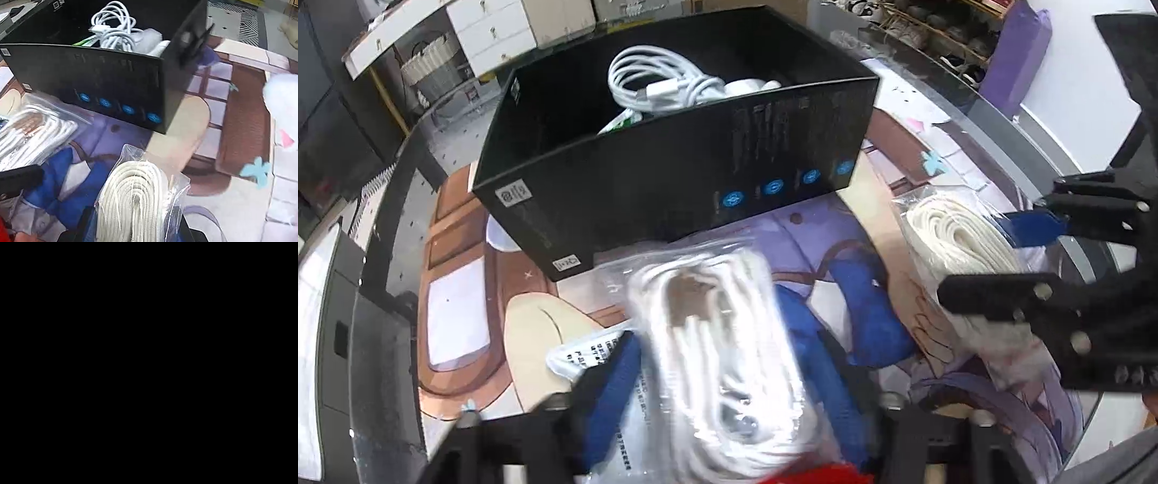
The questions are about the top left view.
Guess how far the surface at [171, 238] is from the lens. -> 10.3 cm
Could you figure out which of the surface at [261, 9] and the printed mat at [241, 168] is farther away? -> The surface at [261, 9]
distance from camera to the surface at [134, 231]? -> 10.9 cm
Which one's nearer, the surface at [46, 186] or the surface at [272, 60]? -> The surface at [46, 186]
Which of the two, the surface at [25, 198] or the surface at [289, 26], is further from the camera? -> The surface at [289, 26]
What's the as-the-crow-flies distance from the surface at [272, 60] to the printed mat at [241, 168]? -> 15.9 cm
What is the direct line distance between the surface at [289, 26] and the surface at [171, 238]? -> 154.8 cm
